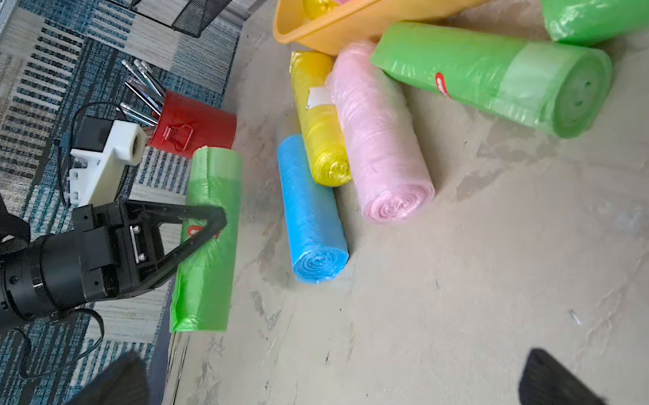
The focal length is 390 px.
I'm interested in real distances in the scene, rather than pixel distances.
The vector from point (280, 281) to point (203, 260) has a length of 10.8 centimeters.
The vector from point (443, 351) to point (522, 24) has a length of 19.7 centimeters.
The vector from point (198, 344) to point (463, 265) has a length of 42.3 centimeters.
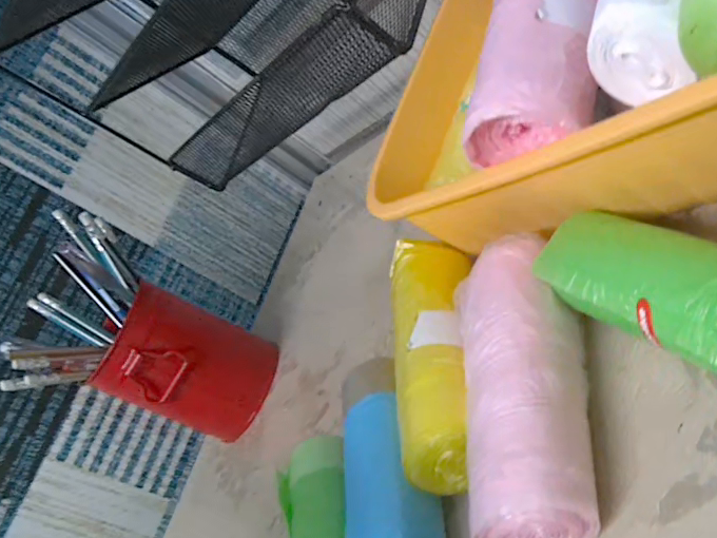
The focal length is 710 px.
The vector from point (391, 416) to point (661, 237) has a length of 17.2 centimeters.
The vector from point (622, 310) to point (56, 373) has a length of 47.0 centimeters.
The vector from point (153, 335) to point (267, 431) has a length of 10.7 centimeters.
